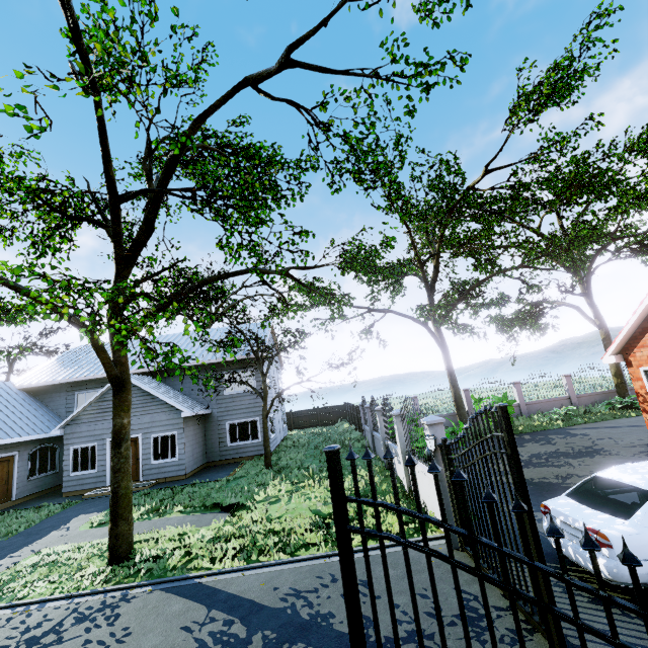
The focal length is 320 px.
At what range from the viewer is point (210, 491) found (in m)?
12.6

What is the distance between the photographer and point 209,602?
19.6 ft

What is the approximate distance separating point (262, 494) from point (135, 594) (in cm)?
471

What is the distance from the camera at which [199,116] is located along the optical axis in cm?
816

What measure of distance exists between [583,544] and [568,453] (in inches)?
527

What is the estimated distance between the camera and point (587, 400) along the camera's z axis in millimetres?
20422

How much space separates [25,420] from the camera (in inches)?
680

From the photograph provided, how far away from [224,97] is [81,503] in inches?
662

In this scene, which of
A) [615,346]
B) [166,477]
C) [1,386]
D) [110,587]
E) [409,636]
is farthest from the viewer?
[1,386]

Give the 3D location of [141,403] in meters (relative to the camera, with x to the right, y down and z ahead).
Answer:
(-9.53, 4.14, 16.89)

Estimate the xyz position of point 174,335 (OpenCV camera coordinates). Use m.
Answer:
(-11.64, 0.91, 25.25)

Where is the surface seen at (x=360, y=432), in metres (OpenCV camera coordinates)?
(2.52, 7.41, 22.06)

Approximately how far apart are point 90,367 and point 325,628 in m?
21.9

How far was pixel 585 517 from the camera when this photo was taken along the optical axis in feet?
16.3

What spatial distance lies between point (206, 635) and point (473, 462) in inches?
201

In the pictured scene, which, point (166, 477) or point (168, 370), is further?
point (168, 370)

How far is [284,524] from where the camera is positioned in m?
8.73

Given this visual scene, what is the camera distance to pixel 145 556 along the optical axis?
26.6ft

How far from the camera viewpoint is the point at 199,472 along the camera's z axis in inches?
687

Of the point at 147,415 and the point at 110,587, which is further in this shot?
the point at 147,415

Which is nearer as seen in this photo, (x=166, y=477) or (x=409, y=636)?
(x=409, y=636)

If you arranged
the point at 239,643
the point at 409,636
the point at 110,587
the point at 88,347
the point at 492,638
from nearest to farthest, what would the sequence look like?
the point at 492,638 → the point at 409,636 → the point at 239,643 → the point at 110,587 → the point at 88,347

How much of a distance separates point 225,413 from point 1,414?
10.9 metres
